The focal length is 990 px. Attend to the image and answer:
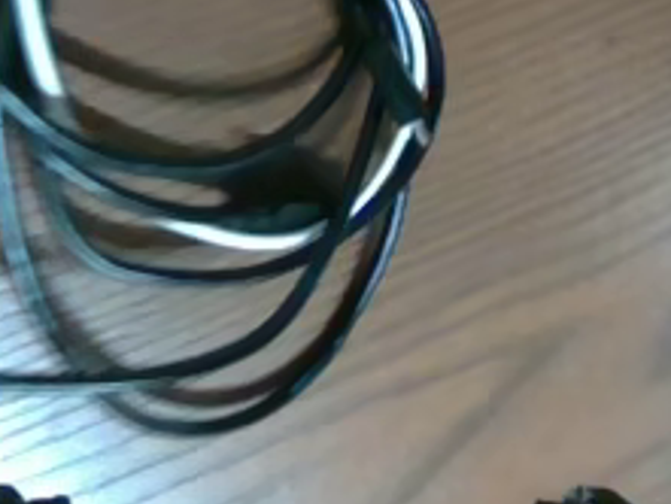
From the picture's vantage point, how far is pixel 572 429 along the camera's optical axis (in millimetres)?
327

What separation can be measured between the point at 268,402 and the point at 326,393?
18mm

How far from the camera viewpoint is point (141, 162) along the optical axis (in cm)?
20.9

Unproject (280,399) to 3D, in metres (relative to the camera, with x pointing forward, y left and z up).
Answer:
(0.257, 0.014, -0.038)

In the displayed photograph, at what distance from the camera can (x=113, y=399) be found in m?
0.23

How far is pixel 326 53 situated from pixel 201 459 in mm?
106

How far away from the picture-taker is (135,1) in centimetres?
20.5

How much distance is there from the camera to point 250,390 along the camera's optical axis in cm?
25.3

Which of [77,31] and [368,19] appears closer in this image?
[77,31]

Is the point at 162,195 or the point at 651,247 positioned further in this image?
the point at 651,247

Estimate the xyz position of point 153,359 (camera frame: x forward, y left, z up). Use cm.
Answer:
(23.5, 4.3, -2.5)

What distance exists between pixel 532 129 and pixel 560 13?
0.106 feet

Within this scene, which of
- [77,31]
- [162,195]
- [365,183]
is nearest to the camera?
[77,31]

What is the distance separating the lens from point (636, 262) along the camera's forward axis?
31.9 cm

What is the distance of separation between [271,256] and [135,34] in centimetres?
6.5

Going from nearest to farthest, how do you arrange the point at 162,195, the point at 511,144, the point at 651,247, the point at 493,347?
the point at 162,195 < the point at 511,144 < the point at 493,347 < the point at 651,247

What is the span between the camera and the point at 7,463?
0.731 ft

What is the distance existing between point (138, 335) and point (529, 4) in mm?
134

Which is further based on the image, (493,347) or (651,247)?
(651,247)

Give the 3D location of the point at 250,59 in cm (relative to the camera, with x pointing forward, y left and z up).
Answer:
(22.4, 2.0, 4.4)

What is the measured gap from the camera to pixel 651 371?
340 mm

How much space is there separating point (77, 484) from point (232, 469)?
0.136 feet

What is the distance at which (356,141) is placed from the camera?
0.795 ft
